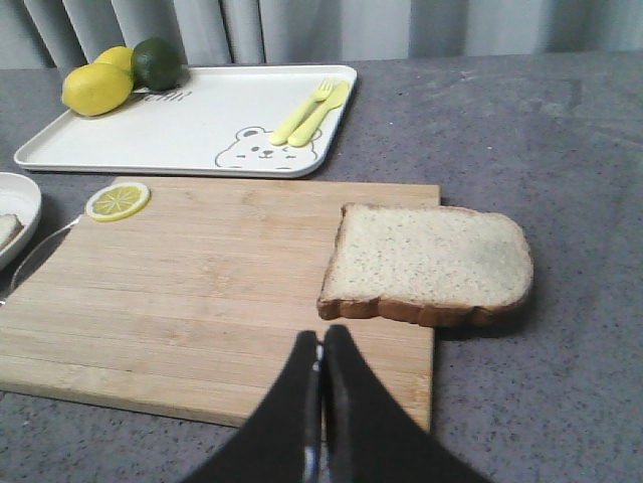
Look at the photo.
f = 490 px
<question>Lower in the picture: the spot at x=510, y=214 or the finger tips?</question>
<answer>The finger tips are lower in the picture.</answer>
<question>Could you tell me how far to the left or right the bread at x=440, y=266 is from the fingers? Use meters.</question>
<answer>0.078 m to the right or so.</answer>
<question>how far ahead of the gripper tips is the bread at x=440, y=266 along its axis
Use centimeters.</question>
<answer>Around 20.9 cm forward.</answer>
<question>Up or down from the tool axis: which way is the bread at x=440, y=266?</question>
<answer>Shift down.</answer>
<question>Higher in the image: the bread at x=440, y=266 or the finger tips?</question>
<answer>In the image, the bread at x=440, y=266 appears higher than the finger tips.</answer>
